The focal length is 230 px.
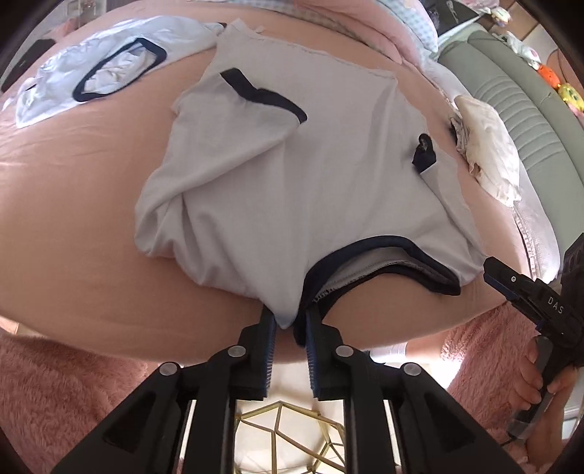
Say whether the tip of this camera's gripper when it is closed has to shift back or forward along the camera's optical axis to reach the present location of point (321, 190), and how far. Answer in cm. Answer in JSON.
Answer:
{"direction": "forward", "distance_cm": 3.2}

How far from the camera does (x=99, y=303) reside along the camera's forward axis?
10.0cm

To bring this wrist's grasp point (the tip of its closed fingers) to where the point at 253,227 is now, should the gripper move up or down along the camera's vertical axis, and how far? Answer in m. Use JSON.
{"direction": "up", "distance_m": 0.046}

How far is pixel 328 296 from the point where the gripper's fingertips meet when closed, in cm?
2.5

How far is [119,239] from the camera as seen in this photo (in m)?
0.116

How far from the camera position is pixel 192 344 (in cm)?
11.3

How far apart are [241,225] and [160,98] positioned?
0.597 ft

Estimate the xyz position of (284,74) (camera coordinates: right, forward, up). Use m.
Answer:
(-0.005, 0.224, 0.224)

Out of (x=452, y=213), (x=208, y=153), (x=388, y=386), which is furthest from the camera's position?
(x=452, y=213)

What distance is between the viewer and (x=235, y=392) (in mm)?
61

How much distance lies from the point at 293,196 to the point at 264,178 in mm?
24

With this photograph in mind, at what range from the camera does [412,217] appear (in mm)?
182

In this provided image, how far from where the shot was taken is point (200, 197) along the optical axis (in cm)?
12.0

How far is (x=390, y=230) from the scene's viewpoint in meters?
0.168

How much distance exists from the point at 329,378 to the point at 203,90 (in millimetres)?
230

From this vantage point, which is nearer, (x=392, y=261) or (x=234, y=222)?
(x=234, y=222)

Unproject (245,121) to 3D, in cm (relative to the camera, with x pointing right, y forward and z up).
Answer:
(-3.4, 15.1, 9.8)

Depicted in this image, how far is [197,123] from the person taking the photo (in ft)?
0.468

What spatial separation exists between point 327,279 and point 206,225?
2.99 inches

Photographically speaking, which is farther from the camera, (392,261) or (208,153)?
(392,261)

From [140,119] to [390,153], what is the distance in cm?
25.8

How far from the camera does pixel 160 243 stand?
0.355 feet

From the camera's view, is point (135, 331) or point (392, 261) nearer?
point (135, 331)

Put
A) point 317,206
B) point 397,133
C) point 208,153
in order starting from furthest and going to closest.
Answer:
point 397,133, point 317,206, point 208,153

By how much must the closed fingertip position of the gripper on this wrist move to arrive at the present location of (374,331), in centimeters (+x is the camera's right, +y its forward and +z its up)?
(6.3, 1.8, -2.6)

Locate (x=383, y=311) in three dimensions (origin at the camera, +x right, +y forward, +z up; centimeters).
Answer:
(7.2, 15.6, -4.8)

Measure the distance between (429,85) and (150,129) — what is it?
88.5 cm
